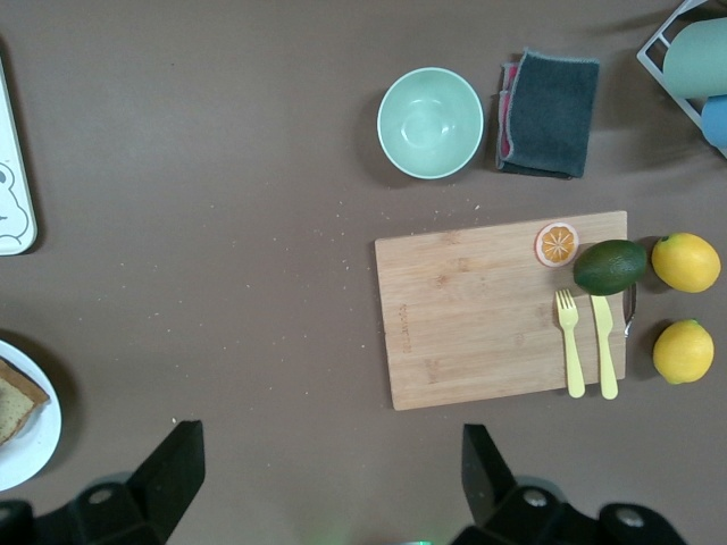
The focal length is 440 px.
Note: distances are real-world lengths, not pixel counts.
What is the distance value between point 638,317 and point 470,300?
248 mm

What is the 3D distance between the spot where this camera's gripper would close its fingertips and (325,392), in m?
0.46

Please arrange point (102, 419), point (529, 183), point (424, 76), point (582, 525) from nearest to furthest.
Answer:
point (582, 525)
point (424, 76)
point (529, 183)
point (102, 419)

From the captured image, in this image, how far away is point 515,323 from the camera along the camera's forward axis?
0.59 meters

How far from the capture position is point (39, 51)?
20.01 inches

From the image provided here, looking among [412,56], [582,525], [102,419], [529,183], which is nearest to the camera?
[582,525]

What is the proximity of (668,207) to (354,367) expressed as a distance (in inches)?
18.66

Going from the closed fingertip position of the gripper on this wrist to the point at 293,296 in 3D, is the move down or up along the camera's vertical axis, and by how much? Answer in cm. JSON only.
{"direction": "up", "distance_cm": 3.0}

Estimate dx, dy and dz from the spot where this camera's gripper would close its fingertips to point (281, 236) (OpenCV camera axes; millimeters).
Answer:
(-99, -108, 403)

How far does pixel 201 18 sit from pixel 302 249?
295 millimetres

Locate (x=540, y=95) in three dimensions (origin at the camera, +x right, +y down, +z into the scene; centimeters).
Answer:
(21.0, -21.6, 52.9)

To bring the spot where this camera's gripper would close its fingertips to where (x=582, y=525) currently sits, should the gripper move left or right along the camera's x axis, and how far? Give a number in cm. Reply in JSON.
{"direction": "right", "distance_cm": 6.1}

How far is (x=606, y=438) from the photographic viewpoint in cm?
64.9

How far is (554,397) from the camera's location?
24.86 inches

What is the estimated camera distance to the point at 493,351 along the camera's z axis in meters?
0.60

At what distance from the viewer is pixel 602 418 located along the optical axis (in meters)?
0.64

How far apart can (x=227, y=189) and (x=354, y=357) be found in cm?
27.7

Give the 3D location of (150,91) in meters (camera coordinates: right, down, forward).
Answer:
(-0.259, -0.220, 0.523)

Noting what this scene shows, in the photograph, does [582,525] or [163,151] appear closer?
[582,525]

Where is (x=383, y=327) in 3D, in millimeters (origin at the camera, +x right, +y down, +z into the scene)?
(23, 72, 597)

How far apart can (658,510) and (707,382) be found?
0.22 m

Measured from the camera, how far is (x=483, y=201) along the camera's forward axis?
569 mm

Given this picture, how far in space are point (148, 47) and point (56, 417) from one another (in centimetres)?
48.7

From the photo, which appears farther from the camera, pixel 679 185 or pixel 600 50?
pixel 679 185

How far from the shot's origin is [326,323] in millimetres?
592

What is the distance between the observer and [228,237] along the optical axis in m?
0.56
